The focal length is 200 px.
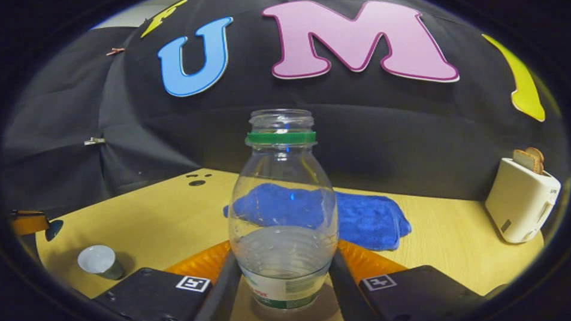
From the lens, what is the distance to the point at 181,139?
623 millimetres

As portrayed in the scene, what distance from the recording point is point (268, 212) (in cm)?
9.0

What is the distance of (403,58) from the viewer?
32.2 centimetres

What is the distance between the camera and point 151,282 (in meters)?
0.058

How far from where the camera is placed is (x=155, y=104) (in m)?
0.575

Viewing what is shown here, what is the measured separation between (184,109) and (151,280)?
2.098 feet

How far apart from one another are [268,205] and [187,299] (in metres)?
0.063

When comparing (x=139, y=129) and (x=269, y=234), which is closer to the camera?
(x=269, y=234)

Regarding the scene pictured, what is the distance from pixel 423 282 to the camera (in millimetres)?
58

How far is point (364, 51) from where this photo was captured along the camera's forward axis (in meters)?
0.356

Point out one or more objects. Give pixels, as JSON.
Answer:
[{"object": "water bottle", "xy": [283, 214]}]

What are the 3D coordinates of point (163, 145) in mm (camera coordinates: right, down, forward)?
(-441, -76, 624)

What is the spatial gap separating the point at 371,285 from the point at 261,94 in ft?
1.708

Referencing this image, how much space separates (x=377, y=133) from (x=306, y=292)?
1.382 feet

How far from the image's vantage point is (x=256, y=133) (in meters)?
0.095

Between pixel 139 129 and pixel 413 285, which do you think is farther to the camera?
pixel 139 129

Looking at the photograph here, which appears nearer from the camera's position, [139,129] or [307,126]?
[307,126]

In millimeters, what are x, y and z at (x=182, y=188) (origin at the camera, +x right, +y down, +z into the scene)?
(-316, 88, 542)
